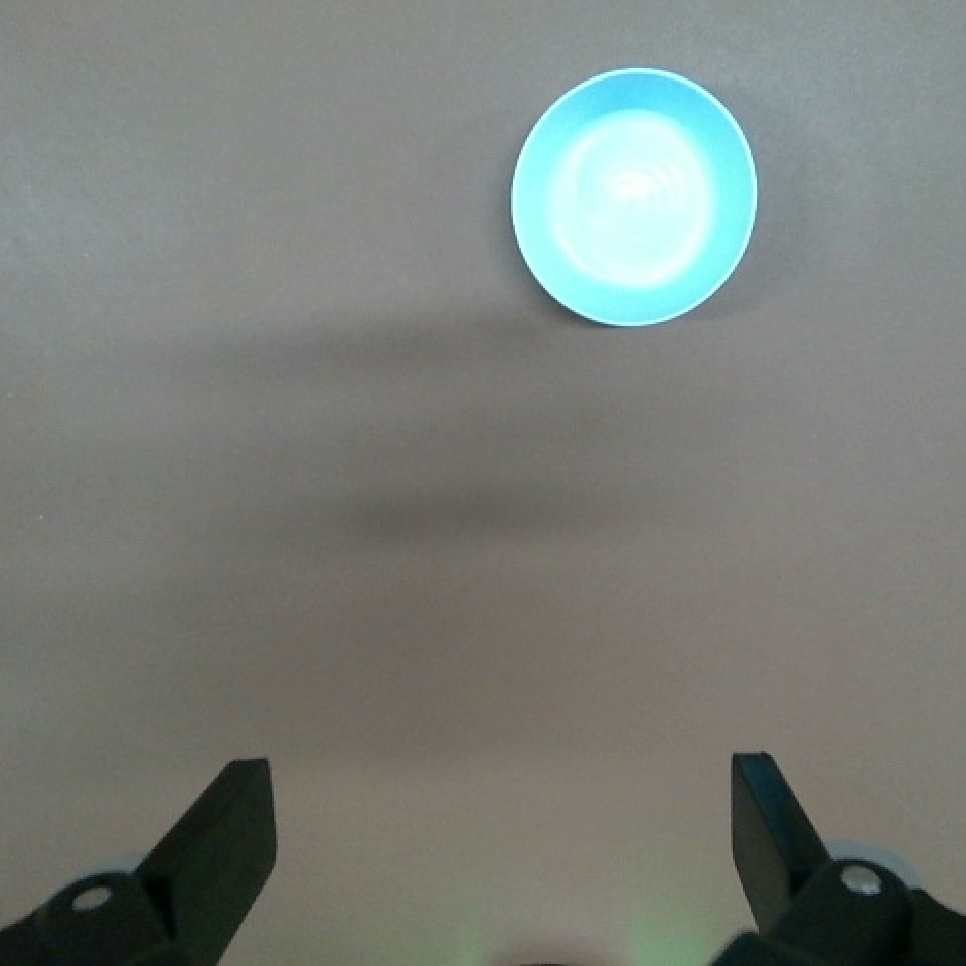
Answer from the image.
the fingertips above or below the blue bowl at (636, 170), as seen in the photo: below
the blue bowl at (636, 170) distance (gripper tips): 343 mm
